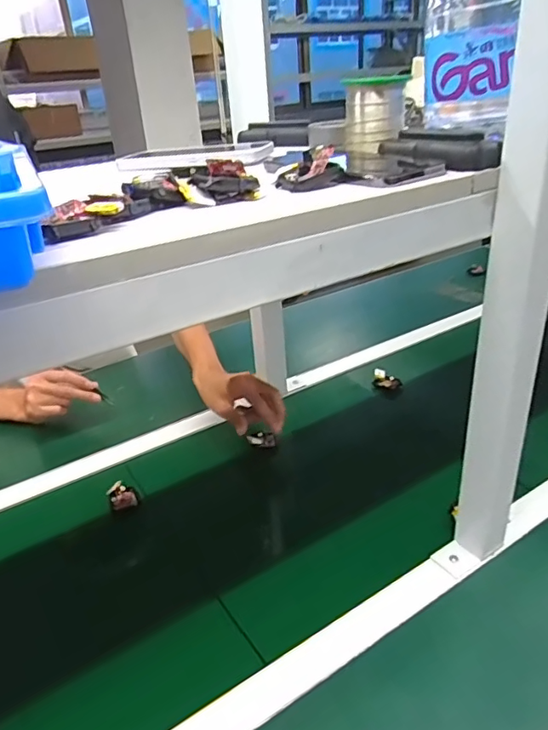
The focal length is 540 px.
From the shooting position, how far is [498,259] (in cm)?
46.0

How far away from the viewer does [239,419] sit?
0.755 meters

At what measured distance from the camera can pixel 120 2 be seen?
86.08 inches

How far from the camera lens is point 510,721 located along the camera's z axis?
0.453m

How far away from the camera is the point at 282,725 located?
45.9cm

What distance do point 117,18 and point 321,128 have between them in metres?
2.140

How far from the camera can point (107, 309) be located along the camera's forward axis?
1.045 feet

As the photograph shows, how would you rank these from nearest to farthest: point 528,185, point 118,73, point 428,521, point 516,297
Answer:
1. point 528,185
2. point 516,297
3. point 428,521
4. point 118,73

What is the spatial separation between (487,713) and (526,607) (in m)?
0.124

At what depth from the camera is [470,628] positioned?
20.76 inches

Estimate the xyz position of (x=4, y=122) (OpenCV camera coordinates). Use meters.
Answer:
(-0.399, -0.360, 0.794)

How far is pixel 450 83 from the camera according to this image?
1.525ft

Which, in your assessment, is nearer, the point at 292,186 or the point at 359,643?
the point at 292,186

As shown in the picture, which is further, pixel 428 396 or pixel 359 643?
pixel 428 396

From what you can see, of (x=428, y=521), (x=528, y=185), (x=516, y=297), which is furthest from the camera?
(x=428, y=521)

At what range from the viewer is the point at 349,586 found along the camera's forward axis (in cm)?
73.5

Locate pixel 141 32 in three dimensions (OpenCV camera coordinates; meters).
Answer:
(-0.554, -1.391, 2.245)

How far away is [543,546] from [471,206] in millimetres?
395

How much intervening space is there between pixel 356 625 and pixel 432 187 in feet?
1.328

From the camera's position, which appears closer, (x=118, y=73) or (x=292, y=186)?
(x=292, y=186)

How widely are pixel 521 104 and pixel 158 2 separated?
91.05 inches

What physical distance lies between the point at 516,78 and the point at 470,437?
0.323 meters

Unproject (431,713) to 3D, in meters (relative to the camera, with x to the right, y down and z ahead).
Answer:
(0.137, 0.302, 0.464)
